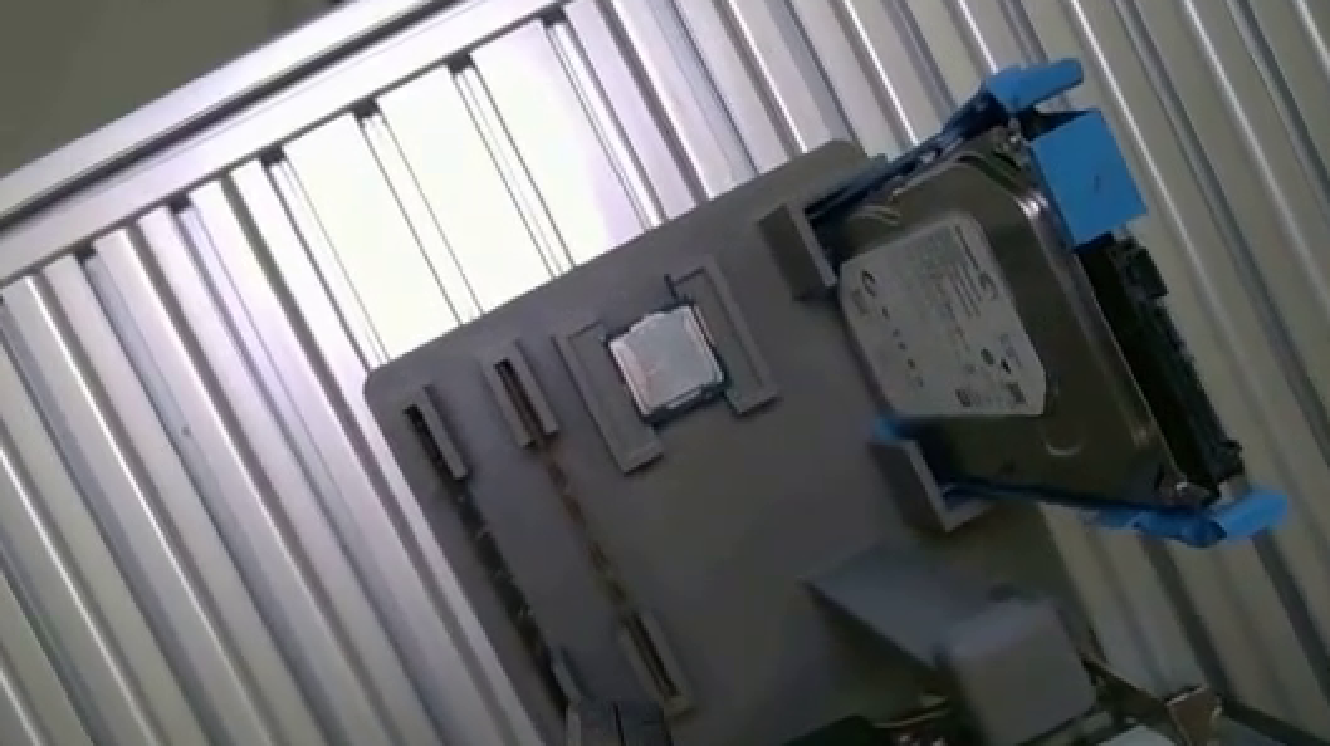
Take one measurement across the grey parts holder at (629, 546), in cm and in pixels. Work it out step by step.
Physical span ≈ 16.5 cm
Edges: (480, 613), (877, 418)
Span in pixels = √((877 - 480)² + (613 - 418)²) = 442 px
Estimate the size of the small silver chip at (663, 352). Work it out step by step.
Physical span ≈ 3.5 cm
Edges: (646, 316), (688, 405)
Span in pixels = √((688 - 646)² + (405 - 316)²) = 98 px
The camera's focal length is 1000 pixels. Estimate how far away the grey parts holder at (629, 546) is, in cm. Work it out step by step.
Depth = focal length · physical span / span in pixels = 1000 · 16.5 / 442 = 37.3 cm
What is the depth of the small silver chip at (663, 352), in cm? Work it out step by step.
Depth = focal length · physical span / span in pixels = 1000 · 3.5 / 98 = 35.7 cm
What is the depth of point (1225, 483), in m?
0.226
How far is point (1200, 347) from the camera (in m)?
0.380
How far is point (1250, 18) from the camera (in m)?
0.377
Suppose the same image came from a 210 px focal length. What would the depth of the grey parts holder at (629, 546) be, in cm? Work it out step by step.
Depth = focal length · physical span / span in pixels = 210 · 16.5 / 442 = 7.8 cm
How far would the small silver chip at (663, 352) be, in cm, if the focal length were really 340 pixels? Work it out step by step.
Depth = focal length · physical span / span in pixels = 340 · 3.5 / 98 = 12.1 cm
